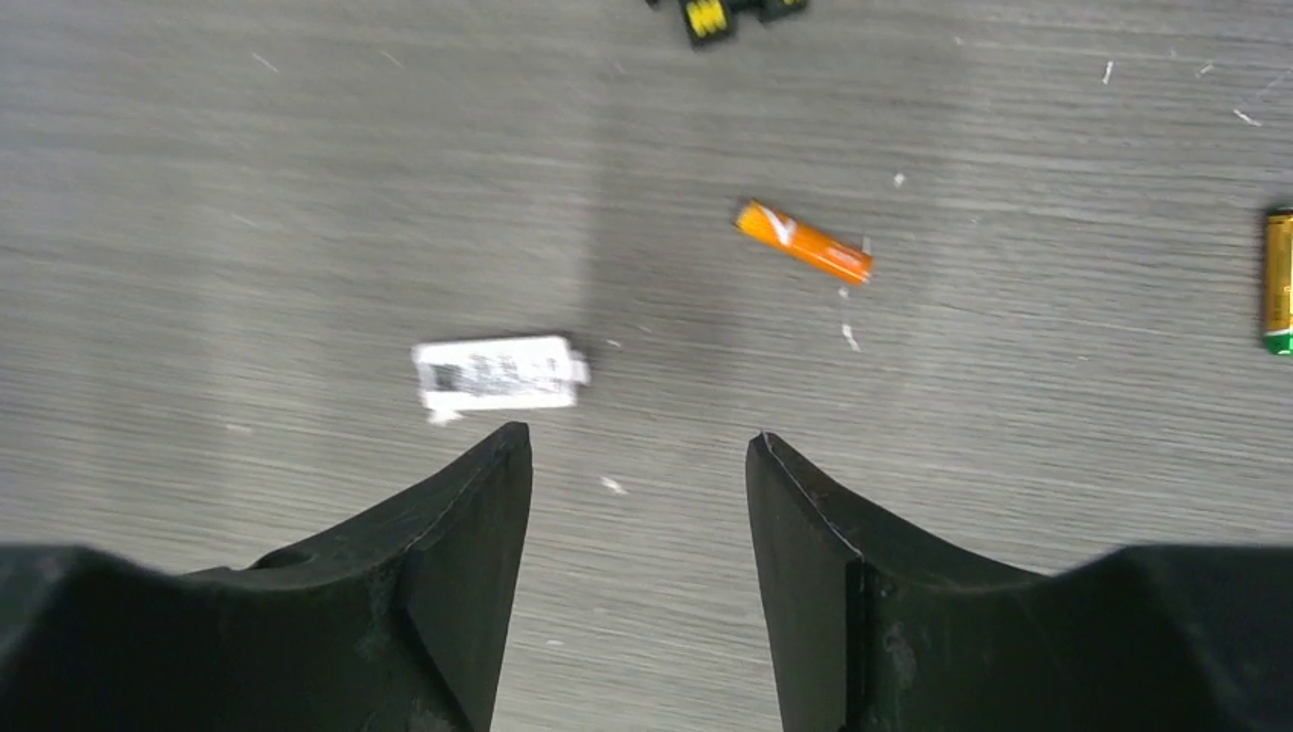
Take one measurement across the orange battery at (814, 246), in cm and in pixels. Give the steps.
Physical size ≈ 4.4 cm
Edge pixels: (738, 210), (869, 272)
Size in the image = √((869 - 738)² + (272 - 210)²) = 145 px
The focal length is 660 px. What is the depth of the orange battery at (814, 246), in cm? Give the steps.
Depth = focal length · physical size / size in the image = 660 · 4.4 / 145 = 20.0 cm
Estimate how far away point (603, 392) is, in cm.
22.7
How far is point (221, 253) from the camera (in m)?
0.233
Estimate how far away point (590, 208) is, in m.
0.214
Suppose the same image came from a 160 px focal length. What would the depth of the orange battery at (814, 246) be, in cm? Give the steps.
Depth = focal length · physical size / size in the image = 160 · 4.4 / 145 = 4.9 cm
